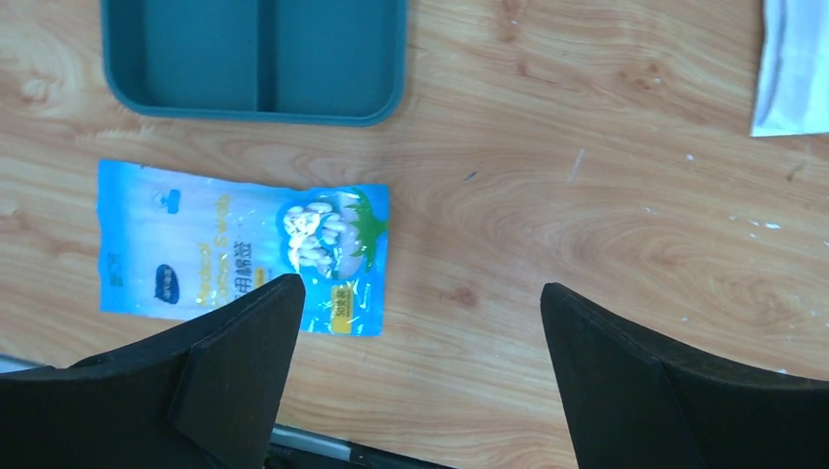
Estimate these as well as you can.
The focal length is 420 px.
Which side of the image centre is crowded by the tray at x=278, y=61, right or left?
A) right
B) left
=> B)
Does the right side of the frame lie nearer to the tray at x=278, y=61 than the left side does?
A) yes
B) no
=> B)
